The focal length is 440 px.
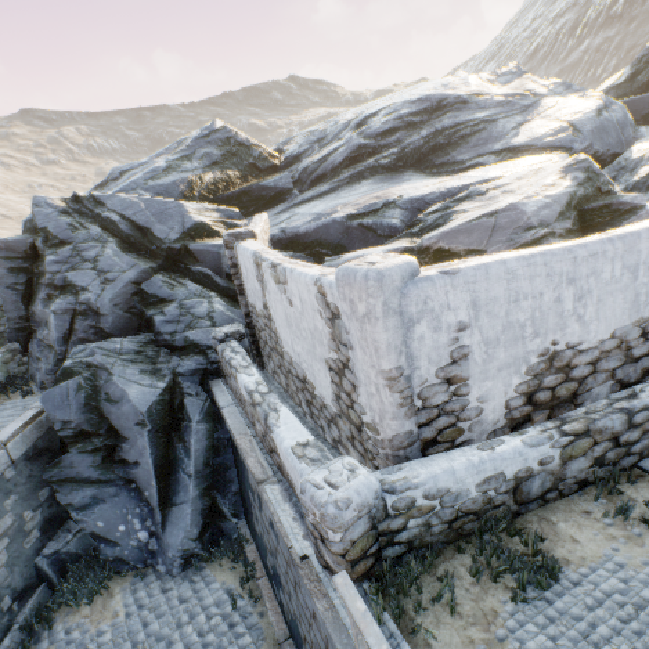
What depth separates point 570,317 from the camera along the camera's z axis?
507 cm

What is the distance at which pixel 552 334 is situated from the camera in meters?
5.09

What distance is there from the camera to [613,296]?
5139 mm

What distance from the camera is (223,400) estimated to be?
9.62 m

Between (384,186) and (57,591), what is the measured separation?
14.5 m

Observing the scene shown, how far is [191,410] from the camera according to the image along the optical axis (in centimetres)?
1033

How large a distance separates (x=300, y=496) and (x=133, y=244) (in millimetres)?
10183

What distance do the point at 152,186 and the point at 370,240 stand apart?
8612 millimetres

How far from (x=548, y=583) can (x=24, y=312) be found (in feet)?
48.2

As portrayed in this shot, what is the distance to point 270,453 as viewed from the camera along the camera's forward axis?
7.17 m

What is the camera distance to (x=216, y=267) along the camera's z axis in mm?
12295

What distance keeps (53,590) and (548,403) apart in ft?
35.6

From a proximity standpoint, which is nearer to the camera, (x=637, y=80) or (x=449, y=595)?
(x=449, y=595)

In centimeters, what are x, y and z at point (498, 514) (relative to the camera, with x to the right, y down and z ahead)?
(205, 221, 497)

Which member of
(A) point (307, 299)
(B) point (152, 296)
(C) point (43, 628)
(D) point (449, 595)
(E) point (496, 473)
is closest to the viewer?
(D) point (449, 595)

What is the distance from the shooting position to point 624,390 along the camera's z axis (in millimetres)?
5461

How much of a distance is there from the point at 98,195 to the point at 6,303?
4.12 meters

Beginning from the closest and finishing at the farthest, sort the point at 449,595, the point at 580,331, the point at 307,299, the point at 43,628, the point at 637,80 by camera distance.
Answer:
1. the point at 449,595
2. the point at 580,331
3. the point at 307,299
4. the point at 43,628
5. the point at 637,80

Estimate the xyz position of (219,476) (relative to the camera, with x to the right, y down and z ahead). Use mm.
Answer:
(-2388, 3526, 10417)

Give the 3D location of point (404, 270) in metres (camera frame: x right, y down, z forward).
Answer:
(0.83, -0.55, 4.46)

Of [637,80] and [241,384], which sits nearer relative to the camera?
[241,384]

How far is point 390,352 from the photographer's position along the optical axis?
15.0 ft

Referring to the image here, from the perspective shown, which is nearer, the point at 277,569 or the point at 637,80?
the point at 277,569
